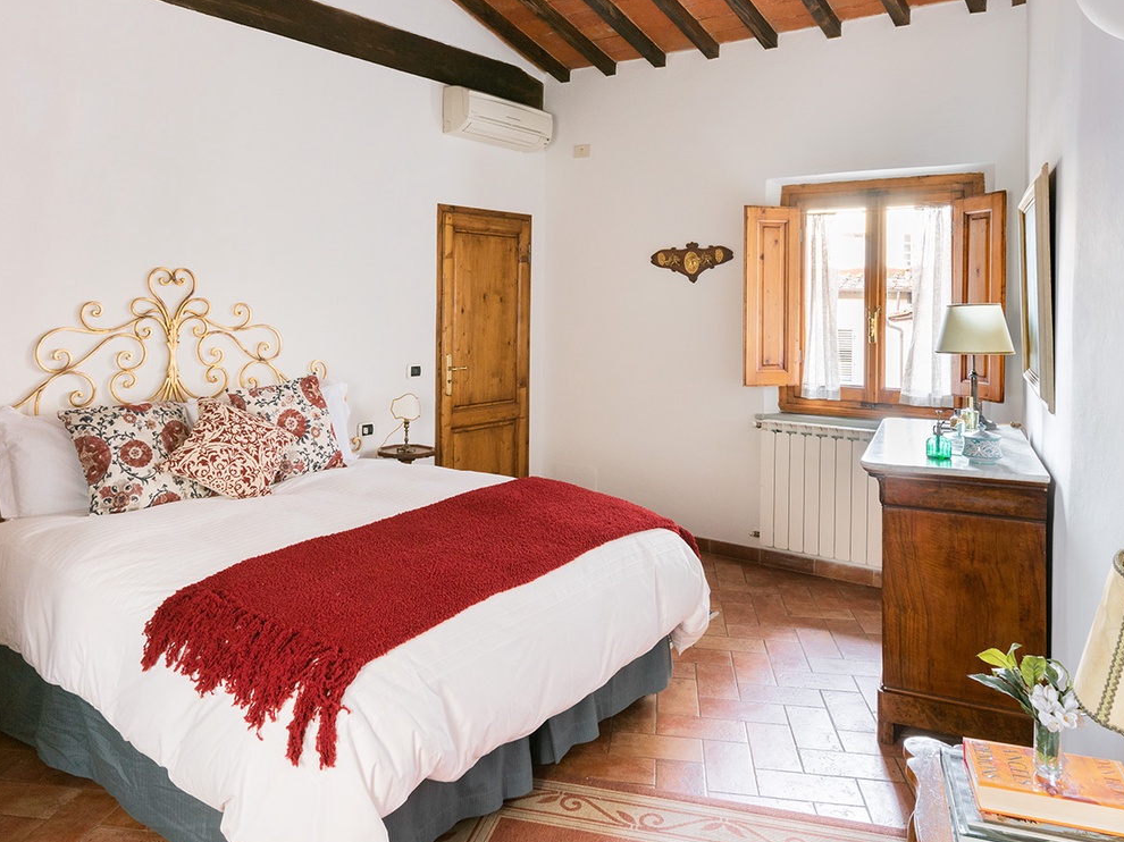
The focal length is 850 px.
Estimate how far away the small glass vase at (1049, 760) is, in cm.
144.0
